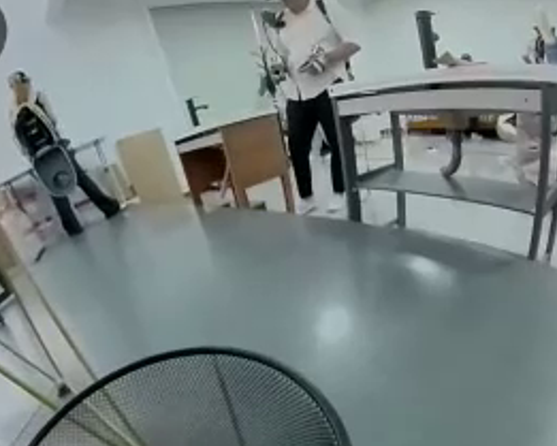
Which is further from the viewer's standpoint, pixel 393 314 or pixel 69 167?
pixel 69 167

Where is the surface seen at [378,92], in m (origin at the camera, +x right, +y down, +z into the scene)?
(0.293, -0.389, 0.992)

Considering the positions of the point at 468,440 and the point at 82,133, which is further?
the point at 82,133

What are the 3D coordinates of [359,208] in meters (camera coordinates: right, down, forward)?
(0.309, -0.063, 1.292)

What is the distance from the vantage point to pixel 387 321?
642 millimetres

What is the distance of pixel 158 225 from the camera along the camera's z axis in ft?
6.318

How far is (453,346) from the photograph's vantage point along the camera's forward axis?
0.536 metres

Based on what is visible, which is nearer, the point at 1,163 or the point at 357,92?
the point at 357,92

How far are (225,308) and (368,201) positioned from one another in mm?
1885

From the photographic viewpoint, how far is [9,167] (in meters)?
2.959

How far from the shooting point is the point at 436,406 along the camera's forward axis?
41.8 cm

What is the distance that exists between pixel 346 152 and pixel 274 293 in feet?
2.072

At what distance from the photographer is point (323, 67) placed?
6.765 ft

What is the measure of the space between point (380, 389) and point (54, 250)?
2546 mm

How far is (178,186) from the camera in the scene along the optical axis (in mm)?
4214

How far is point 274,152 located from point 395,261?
117.2 centimetres

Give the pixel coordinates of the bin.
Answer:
(237, 391)

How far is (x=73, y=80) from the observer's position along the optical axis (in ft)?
10.854
